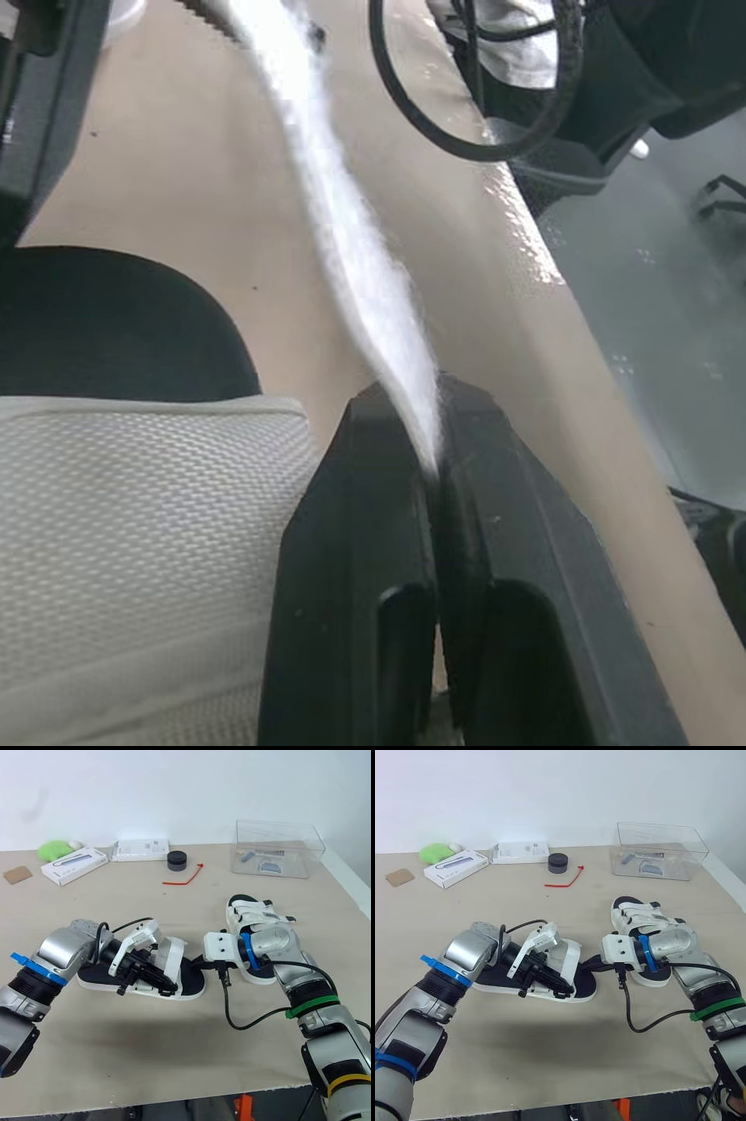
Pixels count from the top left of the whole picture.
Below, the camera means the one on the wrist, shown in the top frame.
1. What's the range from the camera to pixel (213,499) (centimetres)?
8.9 cm.
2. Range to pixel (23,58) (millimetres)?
97 mm.
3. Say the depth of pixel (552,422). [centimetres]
24.0 cm.
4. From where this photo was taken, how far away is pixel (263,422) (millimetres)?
115 mm.
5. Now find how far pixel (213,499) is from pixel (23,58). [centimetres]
7.8 cm.
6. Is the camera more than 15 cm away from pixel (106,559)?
Nope.
